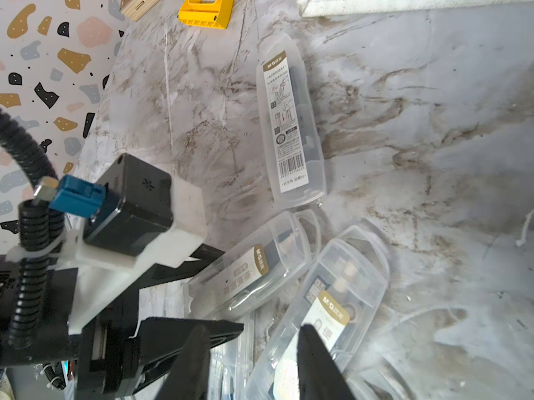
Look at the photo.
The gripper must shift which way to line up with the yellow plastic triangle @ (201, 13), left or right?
Left.

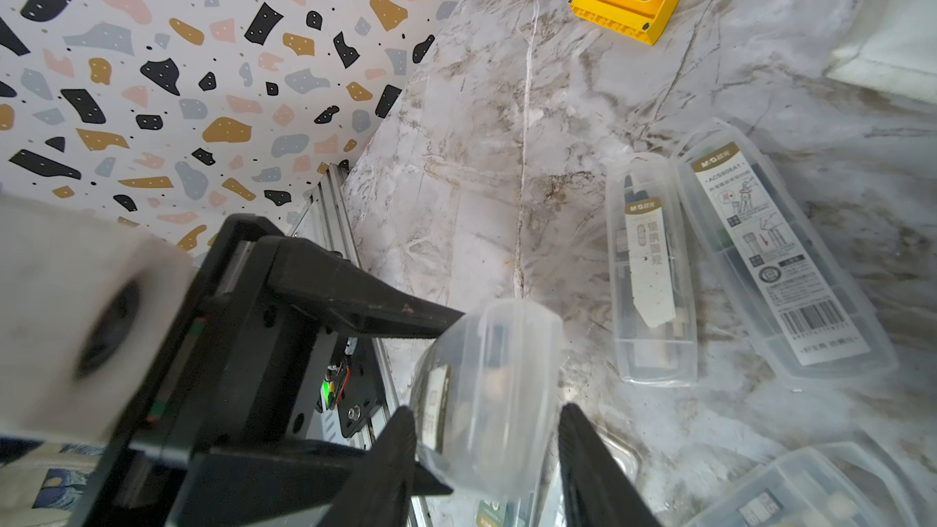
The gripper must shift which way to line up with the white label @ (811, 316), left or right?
Right.

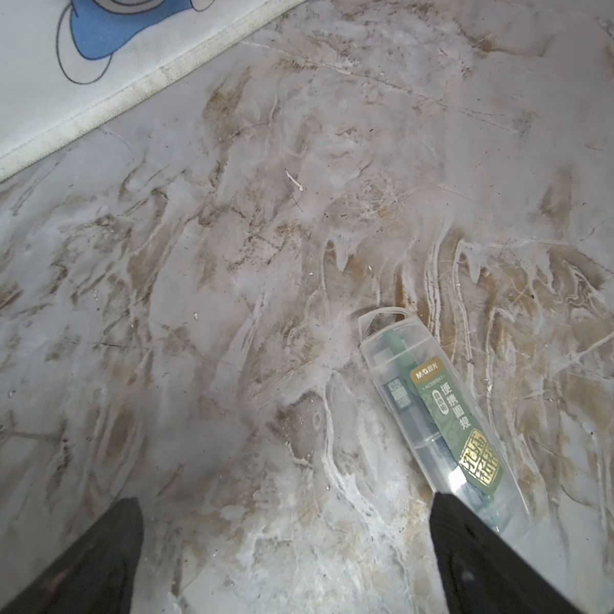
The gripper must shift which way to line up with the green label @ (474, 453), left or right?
Right.

